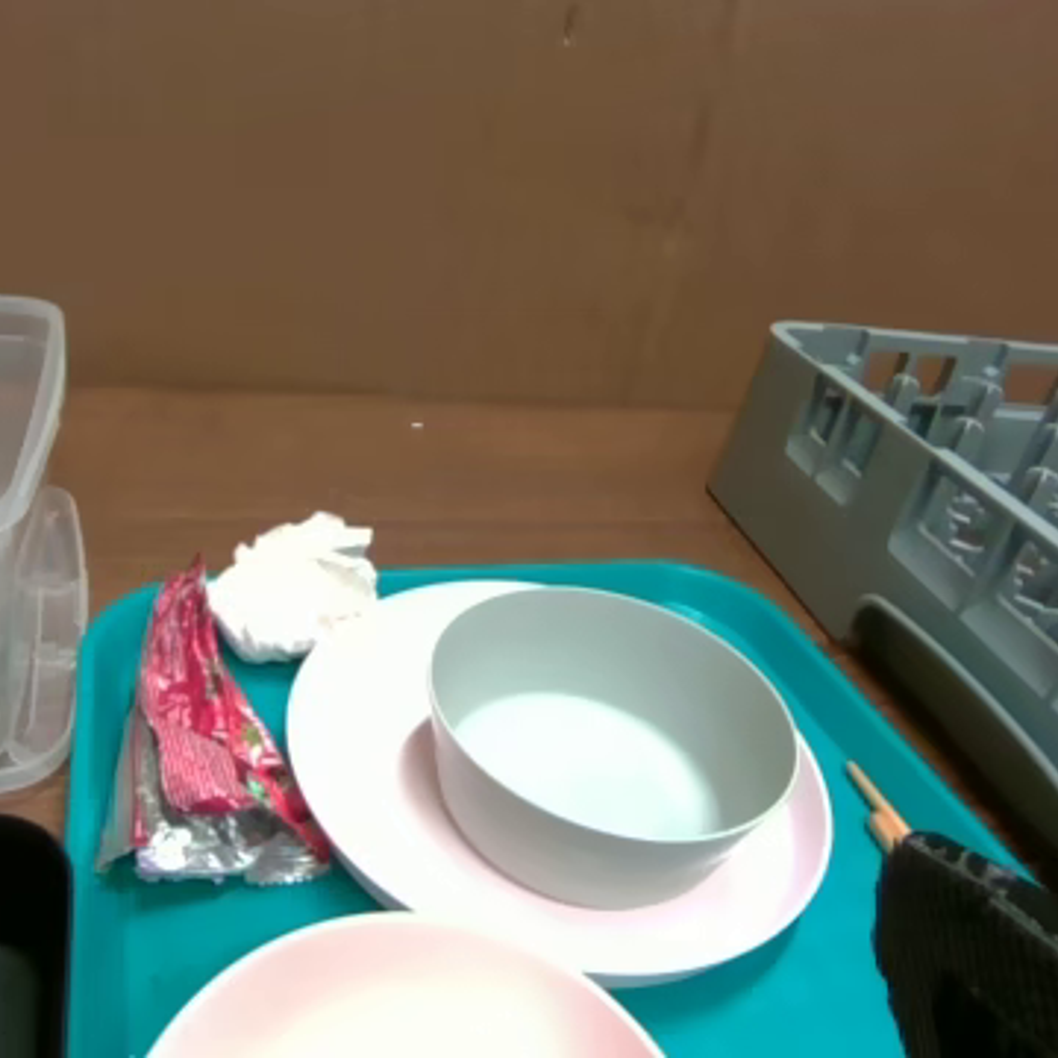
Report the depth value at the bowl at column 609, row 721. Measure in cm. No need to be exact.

Depth: 36 cm.

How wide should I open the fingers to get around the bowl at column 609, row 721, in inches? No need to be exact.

4 in

